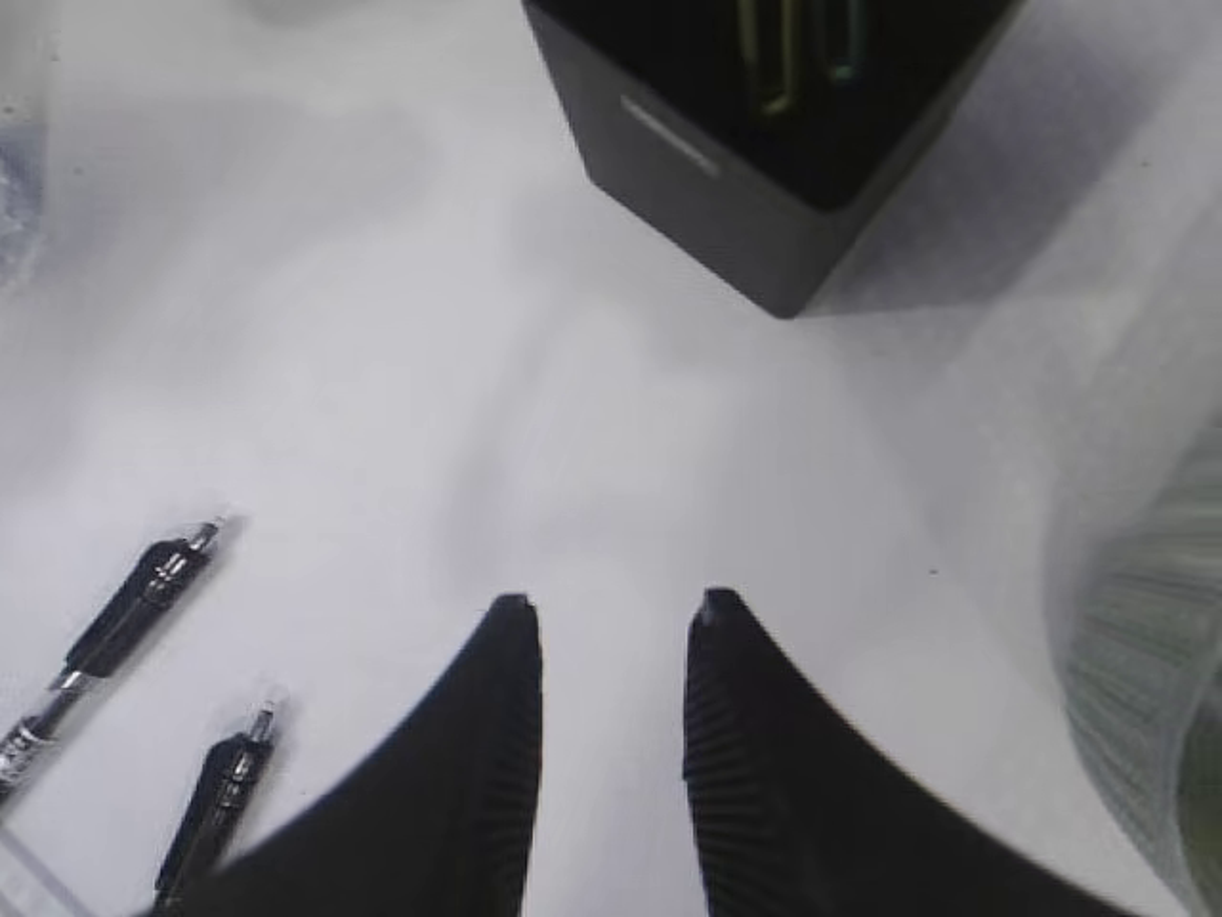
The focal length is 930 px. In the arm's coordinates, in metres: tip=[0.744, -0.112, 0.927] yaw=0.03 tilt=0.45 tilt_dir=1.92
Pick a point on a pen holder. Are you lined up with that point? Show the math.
Pen holder: at (753, 125)
Where the gripper would land: (671, 516)
Offset right in the image ≈ 0.023 m
Offset up in the image ≈ 0.103 m
Image right, in the arm's axes = (cos(yaw), sin(yaw)) = (cos(0.03), sin(0.03)) = (1.000, 0.030)
Image up, in the arm's axes = (-sin(yaw), cos(yaw)) = (-0.030, 1.000)
Move = offset right * image right + offset up * image up = 0.023 * (1.000, 0.030) + 0.103 * (-0.030, 1.000) = (0.020, 0.104) m
Goal = tip + move = (0.744, -0.112) + (0.020, 0.104) = (0.764, -0.008) m
Length of the move = sqrt(0.020^2 + 0.104^2) = 0.106 m
Lined up (within 0.02 m)? 0.106 >= 0.02, so no
